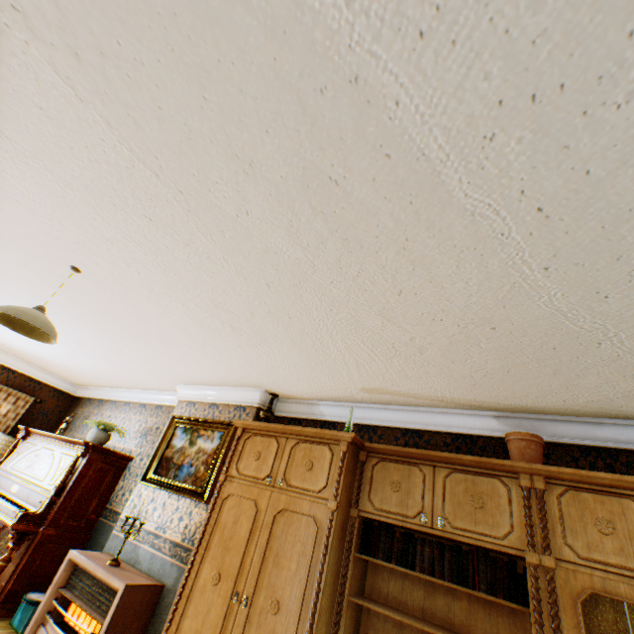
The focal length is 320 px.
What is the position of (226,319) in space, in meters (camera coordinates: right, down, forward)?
(-0.87, 0.02, 3.03)

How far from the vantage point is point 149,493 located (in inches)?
174

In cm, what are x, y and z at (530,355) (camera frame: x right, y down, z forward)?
(156, 28, 231)

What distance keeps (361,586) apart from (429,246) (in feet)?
9.31

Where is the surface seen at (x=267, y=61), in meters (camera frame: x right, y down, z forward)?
(-0.19, -0.98, 1.22)

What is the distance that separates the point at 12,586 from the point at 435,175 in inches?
255

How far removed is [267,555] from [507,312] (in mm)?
2664

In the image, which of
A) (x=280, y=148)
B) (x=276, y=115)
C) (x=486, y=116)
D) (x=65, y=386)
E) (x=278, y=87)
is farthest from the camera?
(x=65, y=386)

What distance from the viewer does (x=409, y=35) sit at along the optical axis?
1.05 meters

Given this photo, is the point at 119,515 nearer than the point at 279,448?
No

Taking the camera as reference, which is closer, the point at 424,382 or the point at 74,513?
the point at 424,382

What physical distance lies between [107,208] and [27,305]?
3040 millimetres

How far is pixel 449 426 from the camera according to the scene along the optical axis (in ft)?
11.2

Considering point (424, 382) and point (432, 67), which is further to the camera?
point (424, 382)

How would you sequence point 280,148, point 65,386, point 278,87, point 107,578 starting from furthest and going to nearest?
point 65,386, point 107,578, point 280,148, point 278,87

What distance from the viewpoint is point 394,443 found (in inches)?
143

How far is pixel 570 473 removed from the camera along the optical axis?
2234 millimetres

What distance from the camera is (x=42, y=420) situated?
7156mm

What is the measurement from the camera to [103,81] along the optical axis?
144cm

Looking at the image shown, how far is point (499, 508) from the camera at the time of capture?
2.34 metres

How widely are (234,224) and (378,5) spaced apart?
49.7 inches

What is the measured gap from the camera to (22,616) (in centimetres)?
376

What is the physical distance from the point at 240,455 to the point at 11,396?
6.51 metres
